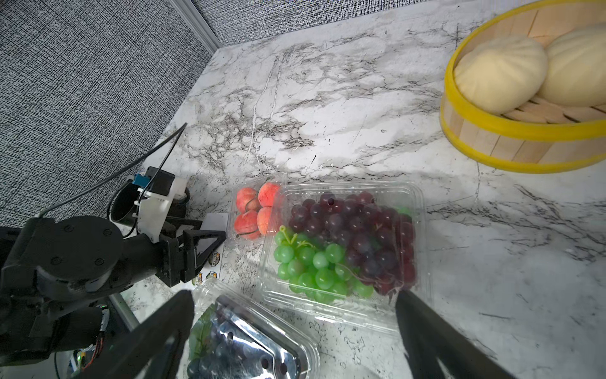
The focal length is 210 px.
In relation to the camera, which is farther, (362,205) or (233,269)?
(233,269)

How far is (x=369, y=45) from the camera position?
1.407ft

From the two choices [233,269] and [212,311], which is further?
[233,269]

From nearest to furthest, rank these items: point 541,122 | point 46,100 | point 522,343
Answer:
point 522,343 < point 541,122 < point 46,100

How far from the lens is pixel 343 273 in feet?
0.70

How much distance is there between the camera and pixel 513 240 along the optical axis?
0.21 m

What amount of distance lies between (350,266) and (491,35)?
0.31m

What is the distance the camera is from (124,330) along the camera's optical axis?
391 millimetres

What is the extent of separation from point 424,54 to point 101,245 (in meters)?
0.52

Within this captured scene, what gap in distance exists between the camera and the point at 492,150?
0.23 metres

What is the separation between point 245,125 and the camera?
50.5cm

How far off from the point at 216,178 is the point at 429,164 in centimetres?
40.2

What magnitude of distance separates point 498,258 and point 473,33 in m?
0.24

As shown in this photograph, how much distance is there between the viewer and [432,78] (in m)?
0.33

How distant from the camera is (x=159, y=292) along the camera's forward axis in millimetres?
403

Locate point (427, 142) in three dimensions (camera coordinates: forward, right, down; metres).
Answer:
(0.294, 0.184, -0.054)

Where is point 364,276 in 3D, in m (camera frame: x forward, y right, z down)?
(0.200, 0.065, 0.081)
